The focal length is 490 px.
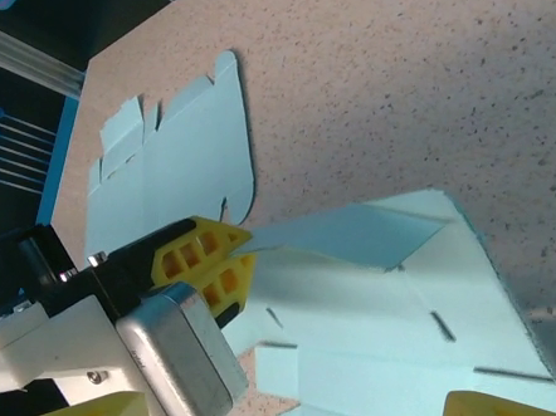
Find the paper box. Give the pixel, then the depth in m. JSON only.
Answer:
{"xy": [386, 355], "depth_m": 0.289}

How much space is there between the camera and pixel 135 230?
57.5 centimetres

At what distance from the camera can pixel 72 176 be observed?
76.3cm

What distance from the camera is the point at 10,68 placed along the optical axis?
84.2 centimetres

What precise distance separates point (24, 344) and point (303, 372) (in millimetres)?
229

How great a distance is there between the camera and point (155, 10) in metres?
0.71

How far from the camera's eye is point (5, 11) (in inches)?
30.03

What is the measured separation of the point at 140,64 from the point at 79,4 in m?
0.13

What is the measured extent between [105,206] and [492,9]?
0.50 metres

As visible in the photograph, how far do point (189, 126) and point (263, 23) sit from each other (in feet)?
0.44

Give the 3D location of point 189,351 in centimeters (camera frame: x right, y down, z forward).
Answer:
(-2.6, 4.2, 14.3)

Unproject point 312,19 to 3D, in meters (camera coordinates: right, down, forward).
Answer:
(0.032, -0.173, 0.461)

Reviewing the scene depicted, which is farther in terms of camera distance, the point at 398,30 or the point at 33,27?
the point at 33,27

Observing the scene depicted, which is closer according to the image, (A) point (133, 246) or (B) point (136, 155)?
(A) point (133, 246)

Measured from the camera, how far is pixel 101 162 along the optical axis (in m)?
0.69

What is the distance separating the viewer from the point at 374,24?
40.4 cm

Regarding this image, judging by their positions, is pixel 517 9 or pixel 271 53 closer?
pixel 517 9

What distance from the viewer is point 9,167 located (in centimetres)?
82.8
